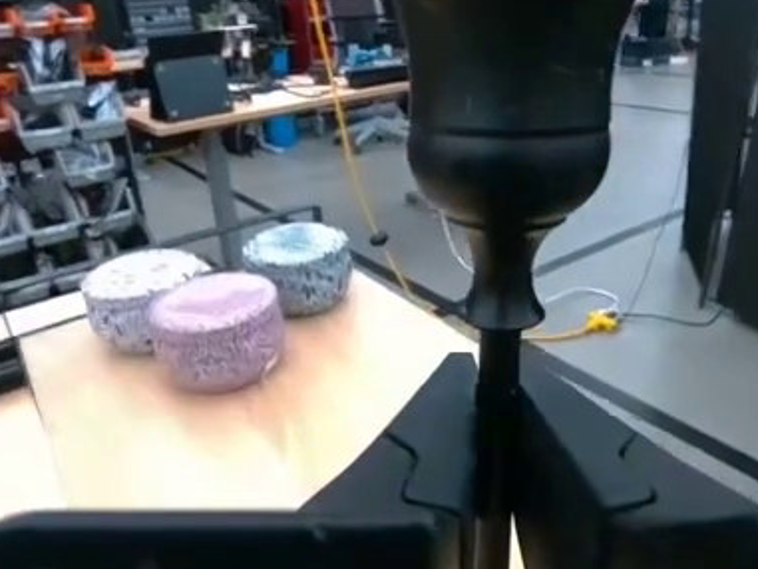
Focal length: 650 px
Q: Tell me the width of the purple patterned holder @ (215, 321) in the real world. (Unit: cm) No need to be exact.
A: Approx. 6 cm.
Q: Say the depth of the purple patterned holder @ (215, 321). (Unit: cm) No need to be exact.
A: Approx. 30 cm.
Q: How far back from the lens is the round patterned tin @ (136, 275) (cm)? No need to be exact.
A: Approx. 34 cm.
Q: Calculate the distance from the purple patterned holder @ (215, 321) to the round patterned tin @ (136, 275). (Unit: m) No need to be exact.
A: Approx. 0.08 m.
